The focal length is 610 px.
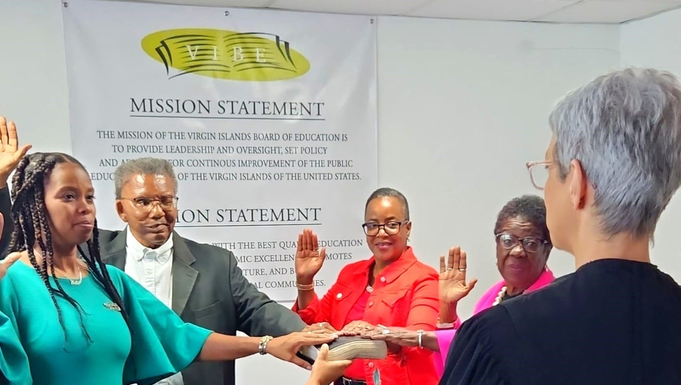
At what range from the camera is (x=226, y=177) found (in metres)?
3.63

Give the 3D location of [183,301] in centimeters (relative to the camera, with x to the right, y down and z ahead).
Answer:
(-64, 44, 248)

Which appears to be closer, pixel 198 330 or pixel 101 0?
pixel 198 330

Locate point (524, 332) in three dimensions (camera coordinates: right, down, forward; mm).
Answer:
(282, 214, 936)

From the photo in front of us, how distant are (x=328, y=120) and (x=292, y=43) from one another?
511 mm

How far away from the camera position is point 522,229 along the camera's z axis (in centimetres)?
233

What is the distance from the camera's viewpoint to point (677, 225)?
3893 mm

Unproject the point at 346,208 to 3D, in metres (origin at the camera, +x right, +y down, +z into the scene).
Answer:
(0.04, 0.10, 3.82)

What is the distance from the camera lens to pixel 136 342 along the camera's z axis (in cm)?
195

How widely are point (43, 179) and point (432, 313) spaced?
160 cm

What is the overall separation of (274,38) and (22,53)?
54.1 inches

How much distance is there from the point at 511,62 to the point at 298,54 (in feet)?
4.76

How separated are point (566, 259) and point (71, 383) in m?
3.49

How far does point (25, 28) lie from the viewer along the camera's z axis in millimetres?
3251

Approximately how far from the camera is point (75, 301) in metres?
1.73

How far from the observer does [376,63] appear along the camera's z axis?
3845mm

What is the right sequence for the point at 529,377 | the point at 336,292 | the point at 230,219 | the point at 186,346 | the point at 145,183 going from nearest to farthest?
the point at 529,377
the point at 186,346
the point at 145,183
the point at 336,292
the point at 230,219

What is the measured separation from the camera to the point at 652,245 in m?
1.28

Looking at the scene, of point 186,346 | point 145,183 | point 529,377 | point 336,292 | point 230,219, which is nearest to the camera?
point 529,377

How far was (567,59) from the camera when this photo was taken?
13.8ft

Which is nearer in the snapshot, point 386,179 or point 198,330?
point 198,330

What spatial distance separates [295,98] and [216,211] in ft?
2.73

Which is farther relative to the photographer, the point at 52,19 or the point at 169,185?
the point at 52,19
